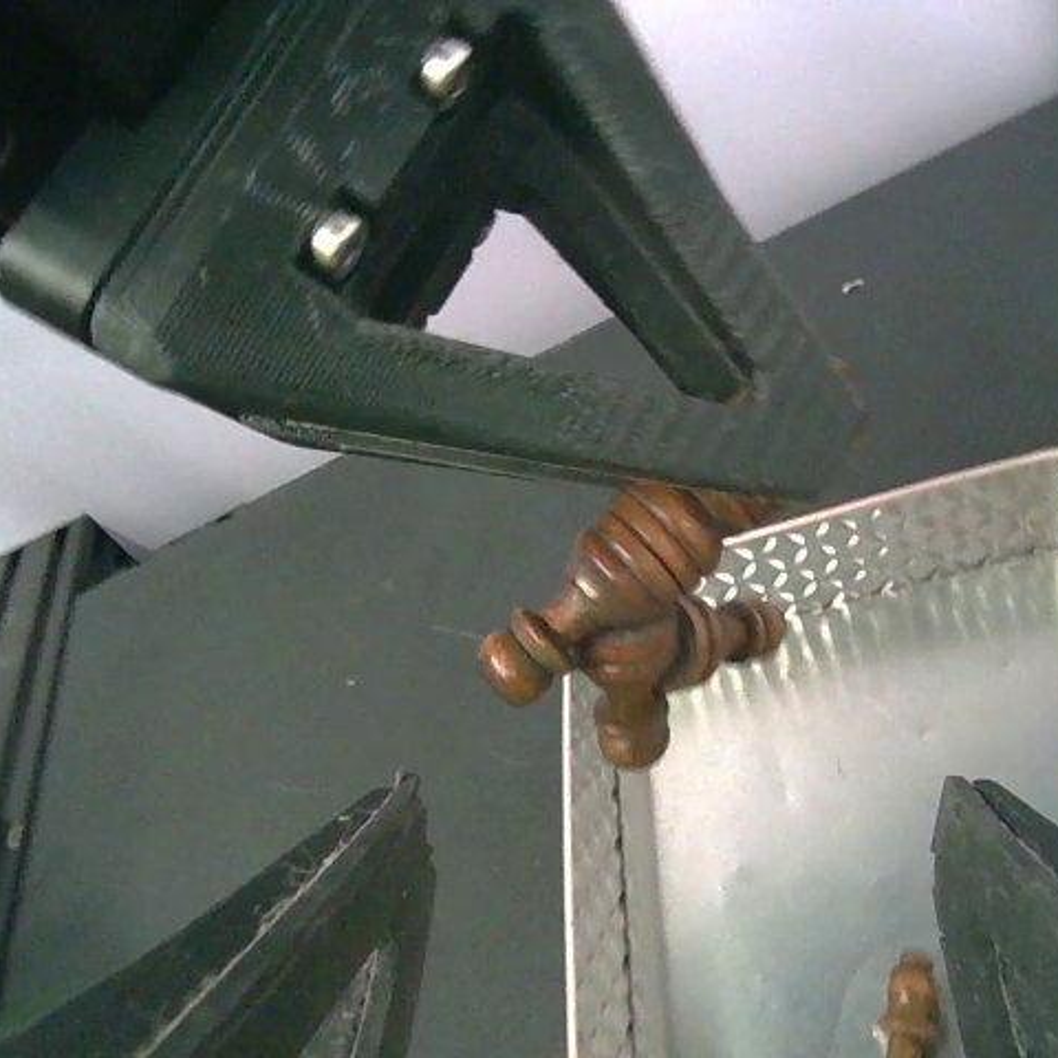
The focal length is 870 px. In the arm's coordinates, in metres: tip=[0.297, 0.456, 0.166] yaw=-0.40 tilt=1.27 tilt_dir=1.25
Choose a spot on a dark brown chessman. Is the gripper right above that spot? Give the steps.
Dark brown chessman: pixel (629, 622)
Going straight down, the gripper lands: below the picture
Offset right in the picture ≈ -0.006 m
Offset up in the picture ≈ 0.028 m
Picture right, in the arm's axes = (cos(yaw), sin(yaw)) = (cos(-0.40), sin(-0.40)) = (0.921, -0.389)
Picture up, in the arm's axes = (-sin(yaw), cos(yaw)) = (0.389, 0.921)
Move = offset right · picture right + offset up · picture up = -0.006 · (0.921, -0.389) + 0.028 · (0.389, 0.921) = (0.005, 0.028) m
Target = tip + move = (0.297, 0.456) + (0.005, 0.028) = (0.302, 0.484) m
Distance to move = √(0.005² + 0.028²) = 0.028 m
Lined up (within 0.02 m)? 0.028 ≥ 0.02, so no
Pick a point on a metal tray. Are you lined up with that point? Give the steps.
Metal tray: pixel (1001, 622)
Going straight down, the gripper lands: below the picture
Offset right in the picture ≈ 0.070 m
Offset up in the picture ≈ 0.137 m
Picture right, in the arm's axes = (cos(yaw), sin(yaw)) = (cos(-0.40), sin(-0.40)) = (0.921, -0.389)
Picture up, in the arm's axes = (-sin(yaw), cos(yaw)) = (0.389, 0.921)
Move = offset right · picture right + offset up · picture up = 0.070 · (0.921, -0.389) + 0.137 · (0.389, 0.921) = (0.118, 0.099) m
Target = tip + move = (0.297, 0.456) + (0.118, 0.099) = (0.415, 0.555) m
Distance to move = √(0.118² + 0.099²) = 0.154 m
Lined up (within 0.02 m)? 0.154 ≥ 0.02, so no
